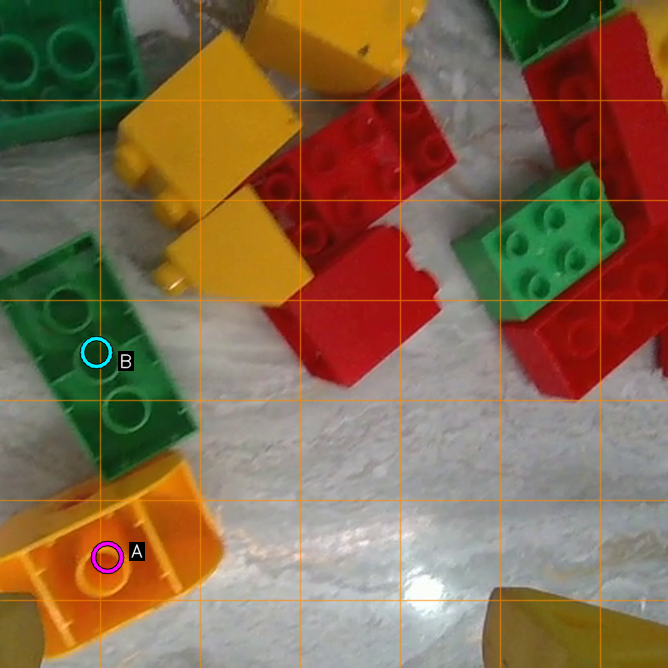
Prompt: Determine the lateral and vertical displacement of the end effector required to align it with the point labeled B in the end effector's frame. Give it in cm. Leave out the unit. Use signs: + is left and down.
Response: 4.6, -0.3

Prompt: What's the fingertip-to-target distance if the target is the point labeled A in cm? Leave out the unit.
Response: 8.5

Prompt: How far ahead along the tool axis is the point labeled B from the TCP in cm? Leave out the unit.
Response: 9.7

